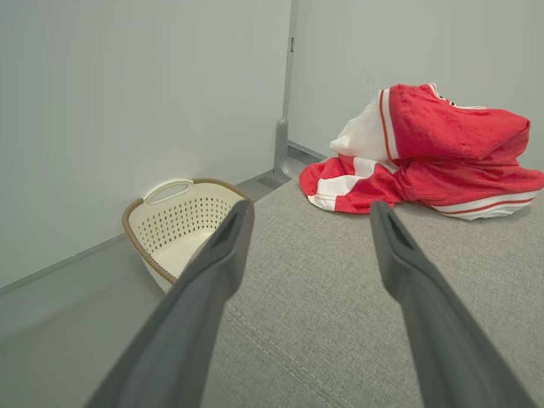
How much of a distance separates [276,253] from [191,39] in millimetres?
483

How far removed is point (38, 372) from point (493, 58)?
1.104 metres

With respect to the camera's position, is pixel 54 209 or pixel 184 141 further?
pixel 184 141

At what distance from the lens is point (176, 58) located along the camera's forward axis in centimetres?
55.6

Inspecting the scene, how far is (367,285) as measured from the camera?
24.3cm

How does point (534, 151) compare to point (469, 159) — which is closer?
point (469, 159)

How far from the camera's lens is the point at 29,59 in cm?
41.7

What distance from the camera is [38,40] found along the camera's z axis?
413 millimetres

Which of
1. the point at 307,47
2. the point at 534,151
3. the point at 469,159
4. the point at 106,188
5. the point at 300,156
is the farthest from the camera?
the point at 300,156

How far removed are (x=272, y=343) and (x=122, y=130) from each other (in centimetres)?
49.1

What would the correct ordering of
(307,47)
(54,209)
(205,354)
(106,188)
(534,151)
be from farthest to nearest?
(307,47) → (534,151) → (106,188) → (54,209) → (205,354)

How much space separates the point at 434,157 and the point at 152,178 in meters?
0.550

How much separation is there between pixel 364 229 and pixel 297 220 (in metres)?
0.071

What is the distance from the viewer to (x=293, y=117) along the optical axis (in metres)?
1.084

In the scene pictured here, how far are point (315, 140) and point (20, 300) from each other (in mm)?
905

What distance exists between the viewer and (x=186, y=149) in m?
0.664

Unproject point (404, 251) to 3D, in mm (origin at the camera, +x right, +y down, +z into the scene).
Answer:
(36, 13, 76)

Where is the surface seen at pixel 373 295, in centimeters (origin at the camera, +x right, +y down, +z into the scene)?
(8.5, 7.6, 23.6)

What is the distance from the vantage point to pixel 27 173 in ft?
1.585

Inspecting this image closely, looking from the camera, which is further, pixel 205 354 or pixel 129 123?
pixel 129 123

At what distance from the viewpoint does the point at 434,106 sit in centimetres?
28.0

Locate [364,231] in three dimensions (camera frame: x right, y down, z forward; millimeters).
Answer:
(95, 28, 291)

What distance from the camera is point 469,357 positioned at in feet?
0.171
